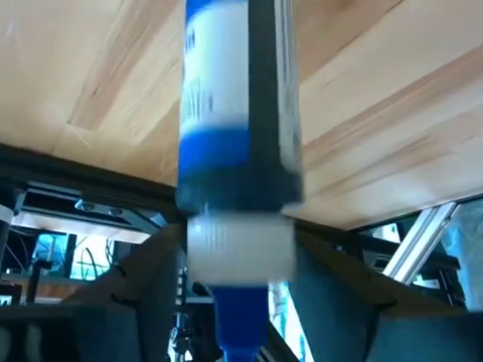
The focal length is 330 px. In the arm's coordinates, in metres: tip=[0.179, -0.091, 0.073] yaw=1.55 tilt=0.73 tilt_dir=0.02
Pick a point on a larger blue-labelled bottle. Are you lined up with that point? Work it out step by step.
Larger blue-labelled bottle: at (245, 232)
Going straight down, the gripper lands at: (222, 68)
Offset right in the picture ~ 0.000 m
Offset up in the picture ~ 0.026 m (measured in the arm's xy plane; from this camera angle, the point appears below the landing spot)
Picture right, in the arm's axes = (cos(yaw), sin(yaw)) = (cos(1.55), sin(1.55)) = (0.021, 1.000)
Picture up, in the arm's axes = (-sin(yaw), cos(yaw)) = (-1.000, 0.021)
Move = offset right * picture right + offset up * picture up = 0.000 * (0.021, 1.000) + 0.026 * (-1.000, 0.021) = (-0.026, 0.001) m
Goal = tip + move = (0.179, -0.091) + (-0.026, 0.001) = (0.153, -0.090) m
Length of the move = sqrt((-0.026)**2 + 0.001**2) = 0.026 m
Lined up (within 0.02 m)? 0.026 >= 0.02, so no
